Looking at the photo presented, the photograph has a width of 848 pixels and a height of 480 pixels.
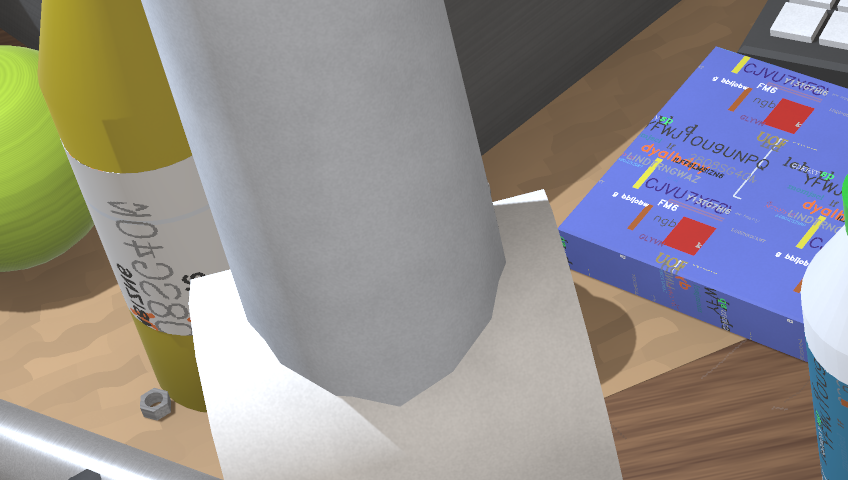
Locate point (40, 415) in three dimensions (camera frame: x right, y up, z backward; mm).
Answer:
(-129, -59, -823)

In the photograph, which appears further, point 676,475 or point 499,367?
point 676,475

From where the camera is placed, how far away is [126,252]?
789 millimetres

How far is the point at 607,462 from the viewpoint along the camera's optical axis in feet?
1.983

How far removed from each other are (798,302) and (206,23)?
1.051 feet

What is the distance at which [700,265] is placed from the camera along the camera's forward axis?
2.678ft

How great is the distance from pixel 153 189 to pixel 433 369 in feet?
0.643

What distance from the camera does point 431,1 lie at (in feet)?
1.815

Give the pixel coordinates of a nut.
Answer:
[152, 399]

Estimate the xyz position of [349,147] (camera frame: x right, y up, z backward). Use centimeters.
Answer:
(-1.7, 2.1, -55.1)

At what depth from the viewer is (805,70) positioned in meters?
0.890

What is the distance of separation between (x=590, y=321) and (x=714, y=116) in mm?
90

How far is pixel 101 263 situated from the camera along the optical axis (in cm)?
90.3

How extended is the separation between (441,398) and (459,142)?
0.215 feet

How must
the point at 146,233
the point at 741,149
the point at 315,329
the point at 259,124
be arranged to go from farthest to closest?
the point at 741,149, the point at 146,233, the point at 315,329, the point at 259,124

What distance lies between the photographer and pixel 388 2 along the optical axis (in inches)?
21.17

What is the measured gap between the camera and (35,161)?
858 mm

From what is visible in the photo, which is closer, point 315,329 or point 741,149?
point 315,329
